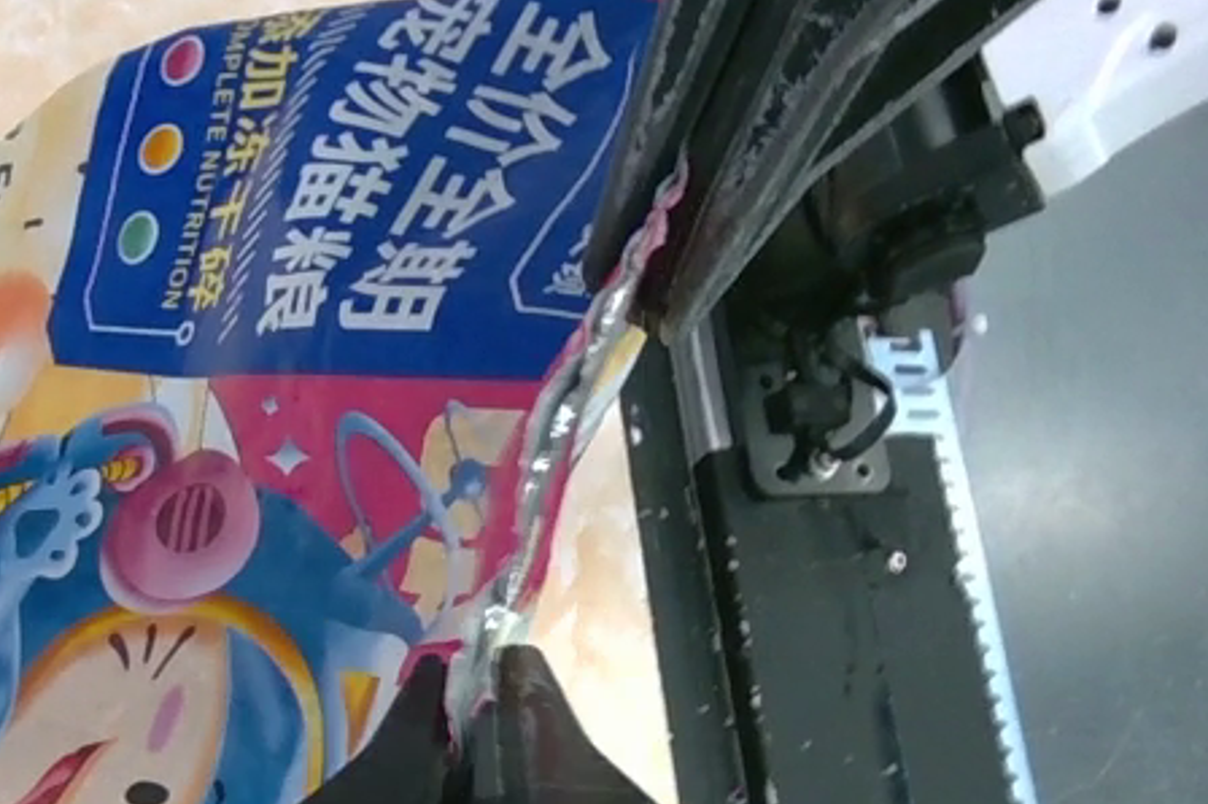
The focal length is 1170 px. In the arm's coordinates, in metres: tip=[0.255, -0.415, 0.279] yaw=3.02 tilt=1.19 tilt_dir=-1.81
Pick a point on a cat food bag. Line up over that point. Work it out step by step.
Cat food bag: at (55, 586)
Where the gripper would land: (482, 677)
Error right in the image ≈ -0.058 m
Error up in the image ≈ 0.027 m
Image right, in the arm's axes = (cos(yaw), sin(yaw)) = (cos(3.02), sin(3.02)) = (-0.993, 0.121)
Image up, in the arm's axes = (-sin(yaw), cos(yaw)) = (-0.121, -0.993)
Move = error right × image right + error up × image up = -0.058 × (-0.993, 0.121) + 0.027 × (-0.121, -0.993) = (0.054, -0.034) m
Goal = tip + move = (0.255, -0.415) + (0.054, -0.034) = (0.309, -0.449) m
Length of the move = √(0.054² + (-0.034)²) = 0.064 m
Lined up before moving (within 0.02 m)? 0.064 ≥ 0.02, so no
